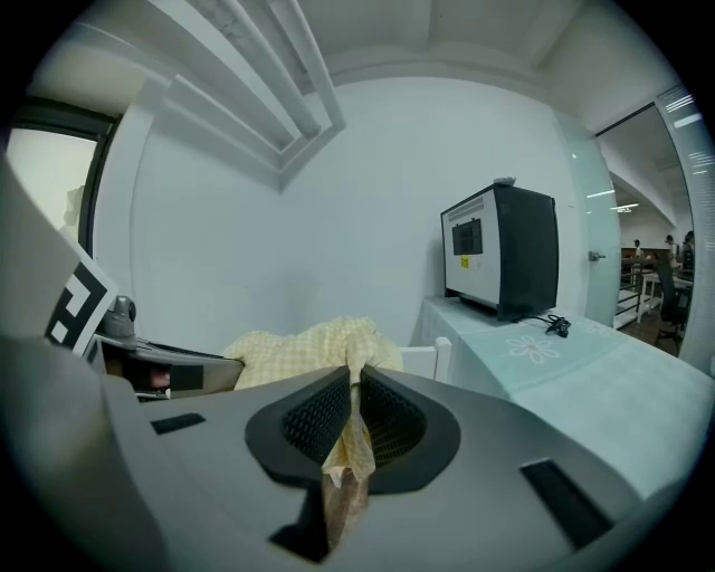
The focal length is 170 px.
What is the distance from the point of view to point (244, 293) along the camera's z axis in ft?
2.557

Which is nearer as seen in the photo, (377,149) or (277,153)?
(377,149)

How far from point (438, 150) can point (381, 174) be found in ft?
1.418

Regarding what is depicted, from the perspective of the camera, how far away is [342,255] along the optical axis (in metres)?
1.087

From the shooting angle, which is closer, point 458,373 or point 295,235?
point 458,373

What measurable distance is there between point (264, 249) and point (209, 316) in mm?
517

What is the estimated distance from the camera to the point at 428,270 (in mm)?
1003

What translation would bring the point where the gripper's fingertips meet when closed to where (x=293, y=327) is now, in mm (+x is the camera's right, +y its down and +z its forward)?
(-456, 262, 1076)

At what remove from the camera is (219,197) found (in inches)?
24.40

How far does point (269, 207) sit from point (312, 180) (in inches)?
13.69

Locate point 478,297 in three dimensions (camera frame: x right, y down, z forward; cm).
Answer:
(49.6, 5.0, 59.1)

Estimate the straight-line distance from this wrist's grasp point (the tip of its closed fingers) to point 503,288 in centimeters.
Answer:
61.1

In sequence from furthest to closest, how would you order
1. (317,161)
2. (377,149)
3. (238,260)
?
(317,161)
(377,149)
(238,260)

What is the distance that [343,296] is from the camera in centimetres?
112.3

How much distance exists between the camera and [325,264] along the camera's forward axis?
43.86 inches

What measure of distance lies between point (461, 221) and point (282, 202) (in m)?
1.160

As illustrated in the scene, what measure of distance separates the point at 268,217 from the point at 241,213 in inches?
9.23

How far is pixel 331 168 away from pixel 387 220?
21.30 inches

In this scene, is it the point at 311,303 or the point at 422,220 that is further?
the point at 311,303

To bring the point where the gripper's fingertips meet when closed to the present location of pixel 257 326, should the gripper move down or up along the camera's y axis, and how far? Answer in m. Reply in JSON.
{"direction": "down", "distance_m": 0.178}

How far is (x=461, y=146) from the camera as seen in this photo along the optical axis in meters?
0.831

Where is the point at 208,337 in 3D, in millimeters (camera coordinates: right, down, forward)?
(-616, 220, 552)

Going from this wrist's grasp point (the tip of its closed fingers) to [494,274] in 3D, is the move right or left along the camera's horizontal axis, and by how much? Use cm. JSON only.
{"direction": "right", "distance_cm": 48.9}

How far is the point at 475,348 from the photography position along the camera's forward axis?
1.303 feet

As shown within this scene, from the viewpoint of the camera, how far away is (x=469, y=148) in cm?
82.1

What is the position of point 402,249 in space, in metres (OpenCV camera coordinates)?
(0.291, -0.222, 1.014)

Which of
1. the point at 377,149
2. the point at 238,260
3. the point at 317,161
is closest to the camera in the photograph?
the point at 238,260
